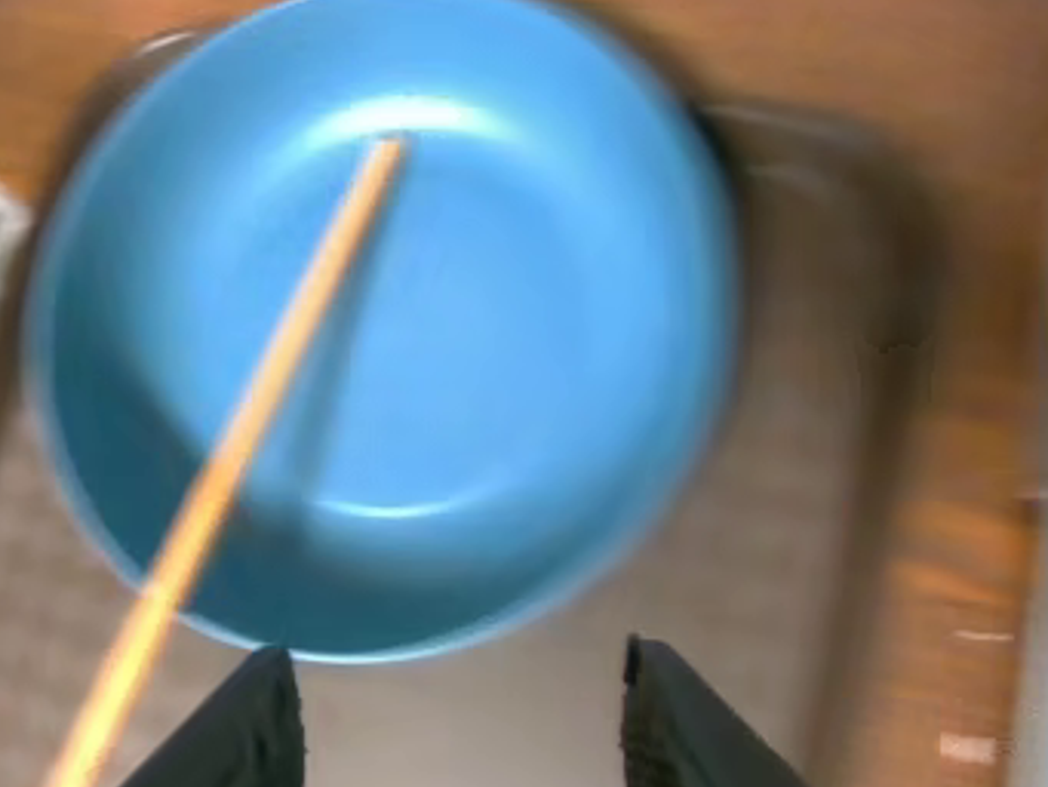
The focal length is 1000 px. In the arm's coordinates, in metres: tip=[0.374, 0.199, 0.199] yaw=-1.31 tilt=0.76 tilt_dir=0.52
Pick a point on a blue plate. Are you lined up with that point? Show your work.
Blue plate: at (480, 275)
Spot straight below the gripper: (608, 690)
Error right in the picture ≈ -0.036 m
Error up in the picture ≈ 0.129 m
Picture right, in the arm's axes = (cos(yaw), sin(yaw)) = (cos(-1.31), sin(-1.31)) = (0.258, -0.966)
Picture up, in the arm's axes = (-sin(yaw), cos(yaw)) = (0.966, 0.258)
Move = error right × picture right + error up × picture up = -0.036 × (0.258, -0.966) + 0.129 × (0.966, 0.258) = (0.115, 0.068) m
Target = tip + move = (0.374, 0.199) + (0.115, 0.068) = (0.489, 0.267) m
Length of the move = √(0.115² + 0.068²) = 0.134 m
Lined up (within 0.02 m)? 0.134 ≥ 0.02, so no
